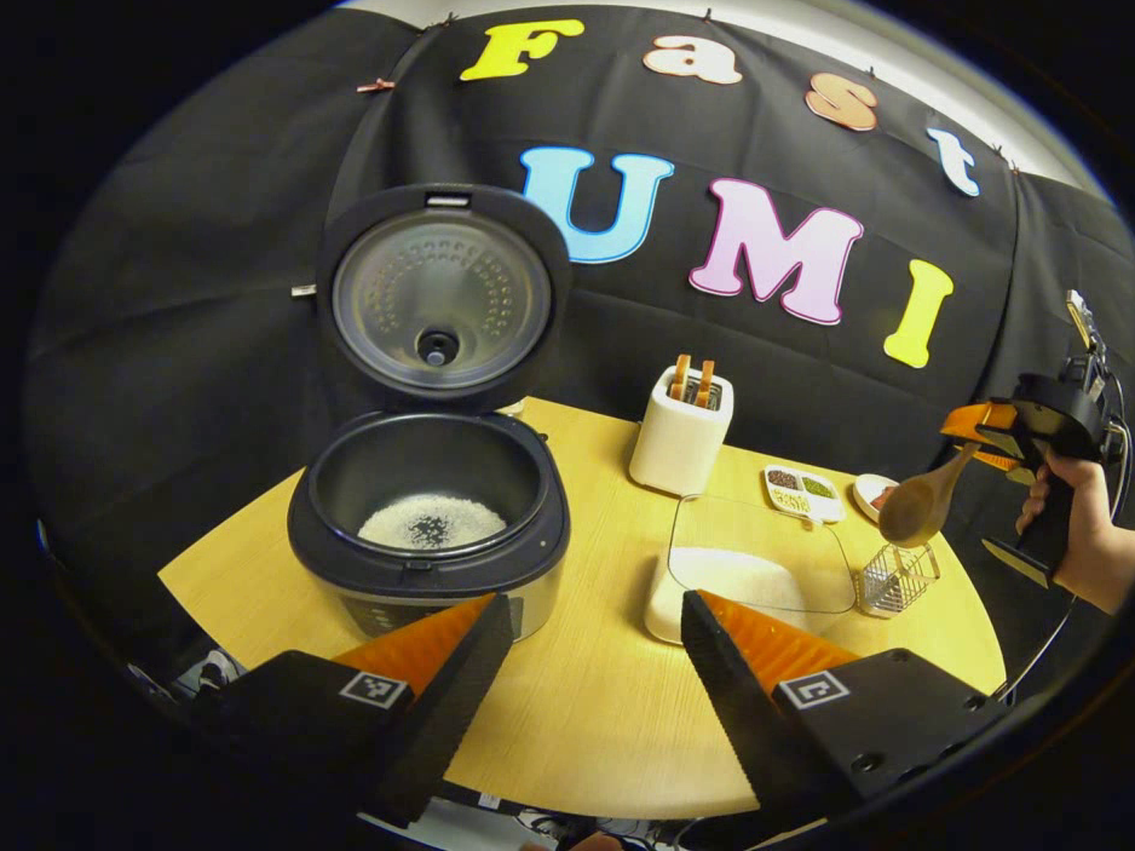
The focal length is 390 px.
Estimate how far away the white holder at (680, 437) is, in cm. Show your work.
Real size ≈ 12.1 cm
Opposite edges: (644, 420), (721, 443)
Size in the image = √((721 − 644)² + (443 − 420)²) = 80 px
Depth = focal length × real size / size in the image = 390 × 12.1 / 80 = 59.0 cm
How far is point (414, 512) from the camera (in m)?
0.372
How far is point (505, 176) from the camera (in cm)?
67.0
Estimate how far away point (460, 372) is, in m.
0.373
